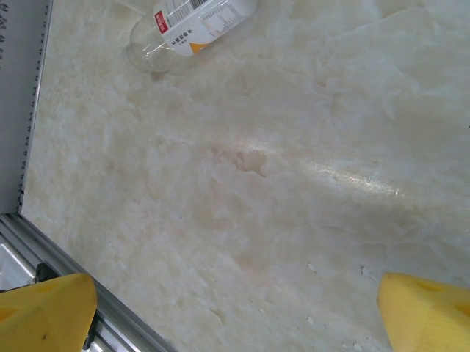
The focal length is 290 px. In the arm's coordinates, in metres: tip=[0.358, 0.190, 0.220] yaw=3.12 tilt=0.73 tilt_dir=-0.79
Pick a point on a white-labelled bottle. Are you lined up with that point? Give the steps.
White-labelled bottle: at (181, 27)
Spot straight below the gripper: (355, 222)
Error right in the image ≈ -0.158 m
Error up in the image ≈ 0.205 m
Image right, in the arm's axes = (cos(yaw), sin(yaw)) = (cos(3.12), sin(3.12)) = (-1.000, 0.022)
Image up, in the arm's axes = (-sin(yaw), cos(yaw)) = (-0.022, -1.000)
Move = error right × image right + error up × image up = -0.158 × (-1.000, 0.022) + 0.205 × (-0.022, -1.000) = (0.153, -0.208) m
Goal = tip + move = (0.358, 0.190) + (0.153, -0.208) = (0.511, -0.018) m
Length of the move = √(0.153² + (-0.208)²) = 0.258 m
Lined up (within 0.02 m)? 0.258 ≥ 0.02, so no
